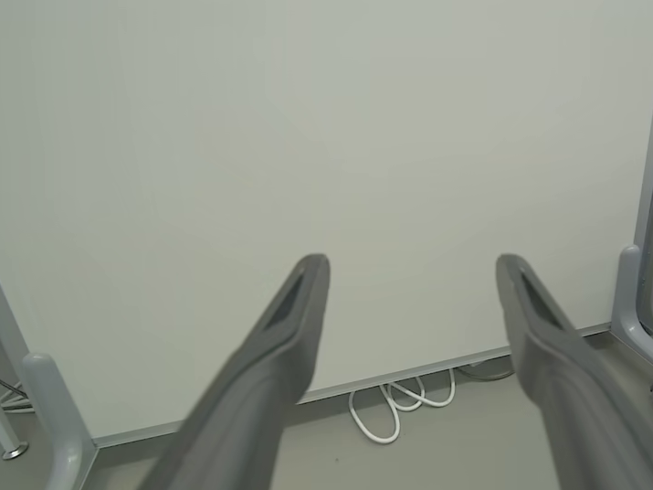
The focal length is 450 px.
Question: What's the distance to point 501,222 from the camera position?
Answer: Estimated at 67.7 cm.

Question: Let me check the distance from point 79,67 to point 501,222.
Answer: It's about 58.8 cm.

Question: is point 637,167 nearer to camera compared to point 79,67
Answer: No.

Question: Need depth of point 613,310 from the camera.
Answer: Close to 77.1 cm.

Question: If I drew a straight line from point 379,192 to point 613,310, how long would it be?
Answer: approx 52.9 cm

